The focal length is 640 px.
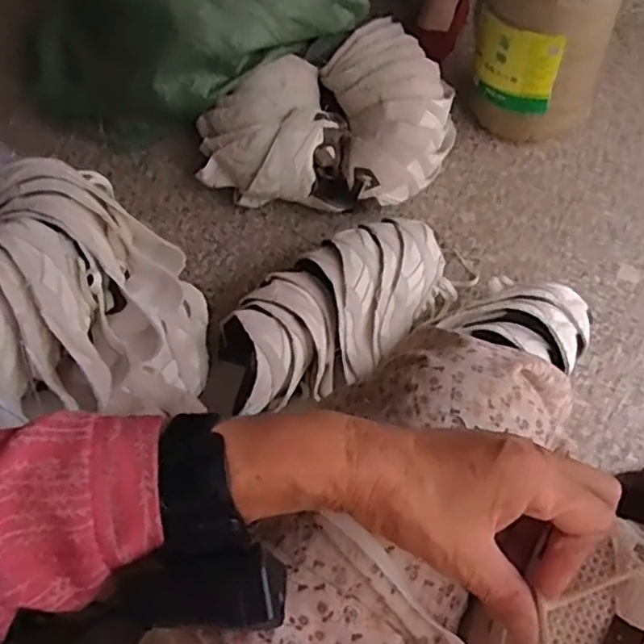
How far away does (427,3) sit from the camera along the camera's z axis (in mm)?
1195

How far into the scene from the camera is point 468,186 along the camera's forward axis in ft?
3.46

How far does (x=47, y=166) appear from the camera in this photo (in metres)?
0.66

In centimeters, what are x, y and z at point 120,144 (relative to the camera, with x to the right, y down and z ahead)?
(-35.4, -31.3, 112.6)

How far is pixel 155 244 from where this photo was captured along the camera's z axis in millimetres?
736

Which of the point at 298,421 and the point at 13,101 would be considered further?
the point at 13,101

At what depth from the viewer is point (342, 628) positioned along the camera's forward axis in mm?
319

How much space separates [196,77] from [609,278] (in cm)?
70.5

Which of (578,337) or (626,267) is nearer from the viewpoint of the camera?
(578,337)

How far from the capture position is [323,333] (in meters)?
0.80

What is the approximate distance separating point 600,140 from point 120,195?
819 mm

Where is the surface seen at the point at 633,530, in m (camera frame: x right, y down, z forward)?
(0.152, 0.102, 0.311)

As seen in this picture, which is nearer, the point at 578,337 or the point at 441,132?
the point at 578,337

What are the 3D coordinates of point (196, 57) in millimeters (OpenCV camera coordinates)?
(-194, -408, 986)

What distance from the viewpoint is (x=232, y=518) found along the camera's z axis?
0.29 meters

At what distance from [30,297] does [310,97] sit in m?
0.66

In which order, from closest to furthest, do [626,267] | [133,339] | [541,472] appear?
[541,472] < [133,339] < [626,267]

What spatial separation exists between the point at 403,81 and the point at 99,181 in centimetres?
50.0

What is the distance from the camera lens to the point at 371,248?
0.85 metres

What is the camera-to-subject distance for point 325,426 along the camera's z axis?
292 mm

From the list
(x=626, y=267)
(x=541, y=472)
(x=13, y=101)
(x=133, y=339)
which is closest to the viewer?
(x=541, y=472)

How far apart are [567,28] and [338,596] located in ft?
2.93

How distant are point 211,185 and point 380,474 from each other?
0.83m
